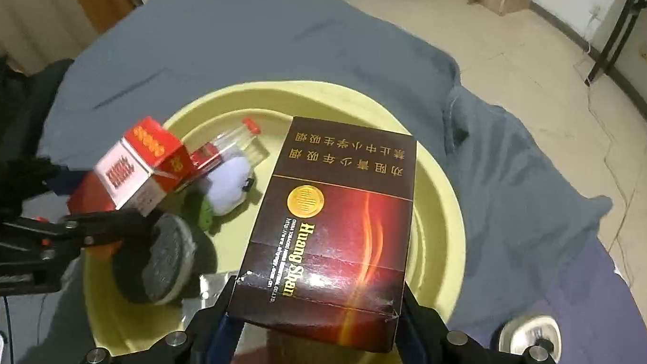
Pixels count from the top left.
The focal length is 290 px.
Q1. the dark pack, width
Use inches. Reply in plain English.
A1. Approximately 2.2 in.

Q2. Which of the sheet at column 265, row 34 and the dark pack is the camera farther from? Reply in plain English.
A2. Looks like the sheet.

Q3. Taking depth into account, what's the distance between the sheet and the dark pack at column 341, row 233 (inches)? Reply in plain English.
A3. About 13.1 in.

